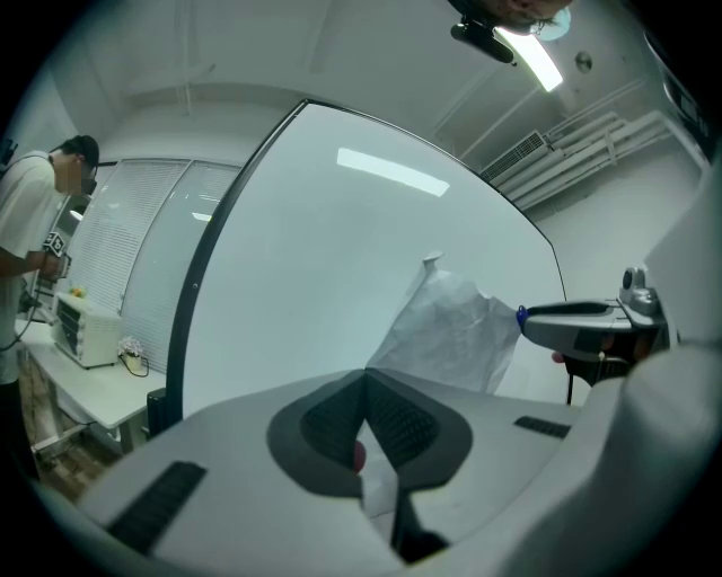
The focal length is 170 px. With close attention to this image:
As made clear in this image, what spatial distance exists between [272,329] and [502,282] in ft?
1.271

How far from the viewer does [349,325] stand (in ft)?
0.542

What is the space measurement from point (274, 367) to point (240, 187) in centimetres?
20.3

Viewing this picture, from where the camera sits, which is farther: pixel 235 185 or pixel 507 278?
pixel 507 278

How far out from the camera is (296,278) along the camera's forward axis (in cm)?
16.0

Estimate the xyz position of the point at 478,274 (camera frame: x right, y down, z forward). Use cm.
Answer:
(19.9, -2.0, 25.7)

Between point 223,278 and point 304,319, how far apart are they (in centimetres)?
8.7

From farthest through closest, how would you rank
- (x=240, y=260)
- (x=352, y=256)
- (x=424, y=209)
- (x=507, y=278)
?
1. (x=507, y=278)
2. (x=424, y=209)
3. (x=352, y=256)
4. (x=240, y=260)

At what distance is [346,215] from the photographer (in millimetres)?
198

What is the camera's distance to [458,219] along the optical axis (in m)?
0.278

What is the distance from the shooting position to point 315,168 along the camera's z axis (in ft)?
0.667

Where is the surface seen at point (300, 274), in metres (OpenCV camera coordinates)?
(-0.061, -0.012, 0.162)

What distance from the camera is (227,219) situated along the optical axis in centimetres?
14.8

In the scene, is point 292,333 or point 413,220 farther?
point 413,220

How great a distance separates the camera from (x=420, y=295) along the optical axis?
0.659ft

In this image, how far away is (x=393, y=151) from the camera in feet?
0.895

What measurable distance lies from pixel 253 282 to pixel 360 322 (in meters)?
0.112

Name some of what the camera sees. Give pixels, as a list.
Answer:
- white shirt (28,243)
- long ceiling light (539,58)
- small white boxy appliance (85,331)
